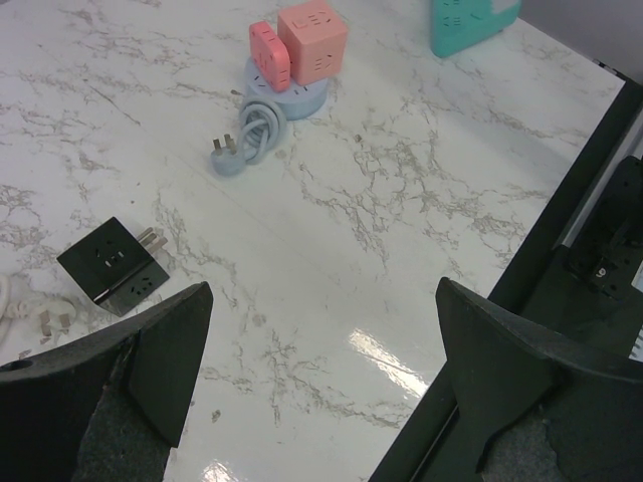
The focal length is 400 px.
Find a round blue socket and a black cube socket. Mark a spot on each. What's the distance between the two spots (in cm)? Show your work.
Round blue socket: pixel (299, 102), depth ~ 45.9 cm
Black cube socket: pixel (111, 263), depth ~ 33.5 cm
Offset across the image ~ 23.7 cm
Depth offset = 45.9 - 33.5 = 12.4 cm
Distance = sqrt(offset across the image**2 + depth offset**2) = sqrt(23.7**2 + 12.4**2) = 26.7 cm
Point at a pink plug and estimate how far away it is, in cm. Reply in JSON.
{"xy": [268, 52], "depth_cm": 41.4}
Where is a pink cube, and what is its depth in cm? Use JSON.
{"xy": [313, 32], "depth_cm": 42.0}
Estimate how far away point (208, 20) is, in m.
0.533
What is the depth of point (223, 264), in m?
0.405
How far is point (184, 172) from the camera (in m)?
0.441
